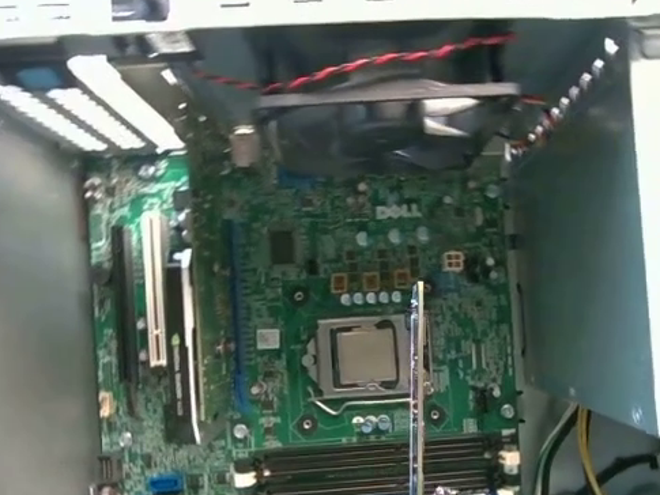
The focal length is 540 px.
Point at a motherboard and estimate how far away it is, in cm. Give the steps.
Pixel: (291, 249)
Endpoints: (96, 349), (512, 332)
Apparent size = √((512 - 96)² + (349 - 332)²) = 416 px
Actual size ≈ 24.5 cm
Depth = focal length × actual size / apparent size = 540 × 24.5 / 416 = 31.8 cm
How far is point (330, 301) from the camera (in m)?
0.32
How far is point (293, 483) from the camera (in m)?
0.31
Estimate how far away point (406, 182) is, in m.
0.32
